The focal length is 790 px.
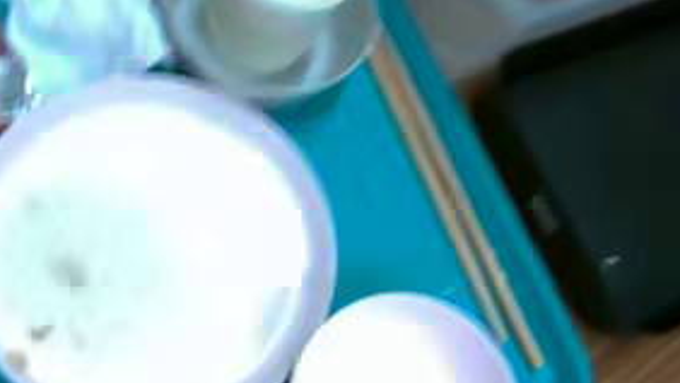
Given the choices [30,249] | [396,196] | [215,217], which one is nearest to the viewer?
[30,249]

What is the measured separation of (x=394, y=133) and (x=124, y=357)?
206mm

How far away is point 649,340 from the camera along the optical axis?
482 mm

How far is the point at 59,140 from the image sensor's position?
0.405 m

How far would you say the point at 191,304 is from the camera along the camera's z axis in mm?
395

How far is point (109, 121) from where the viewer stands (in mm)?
417

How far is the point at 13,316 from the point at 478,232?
0.260 meters

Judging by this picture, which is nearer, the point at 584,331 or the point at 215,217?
the point at 215,217

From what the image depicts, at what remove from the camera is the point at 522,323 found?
44.9 centimetres

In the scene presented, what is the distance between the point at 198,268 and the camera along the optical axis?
1.324 feet

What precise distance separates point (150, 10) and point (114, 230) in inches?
4.59

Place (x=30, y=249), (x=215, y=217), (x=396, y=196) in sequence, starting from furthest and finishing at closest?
(x=396, y=196) → (x=215, y=217) → (x=30, y=249)

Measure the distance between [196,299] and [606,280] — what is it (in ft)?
0.825

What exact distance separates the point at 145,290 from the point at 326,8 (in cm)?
16.5

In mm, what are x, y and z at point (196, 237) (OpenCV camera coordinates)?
(-76, 25, 409)

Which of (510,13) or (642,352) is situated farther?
(642,352)

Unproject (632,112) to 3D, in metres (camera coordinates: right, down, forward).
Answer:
(0.195, -0.052, 0.539)

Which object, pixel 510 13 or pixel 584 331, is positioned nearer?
pixel 510 13

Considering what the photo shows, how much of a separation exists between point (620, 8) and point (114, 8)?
12.08 inches

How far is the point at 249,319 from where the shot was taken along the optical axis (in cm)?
40.3

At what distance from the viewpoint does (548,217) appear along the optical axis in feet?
1.519

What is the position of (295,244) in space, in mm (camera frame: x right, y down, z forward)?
(-25, 29, 425)

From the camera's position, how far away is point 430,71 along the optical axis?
48.4 centimetres
